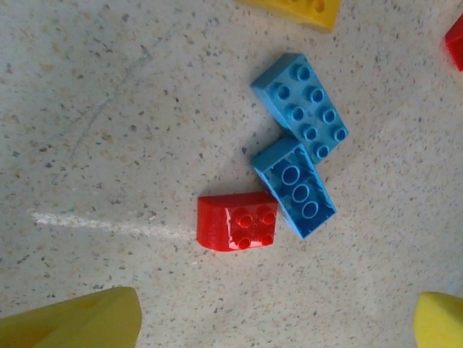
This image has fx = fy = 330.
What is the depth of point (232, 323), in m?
0.261
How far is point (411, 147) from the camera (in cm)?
27.9
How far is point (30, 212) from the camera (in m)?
0.170
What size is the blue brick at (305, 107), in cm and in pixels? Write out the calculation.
Physical span: about 6.4 cm
Endpoints: (273, 65), (335, 146)
Span in the image = sqrt((335 - 273)^2 + (146 - 65)^2) = 102 px
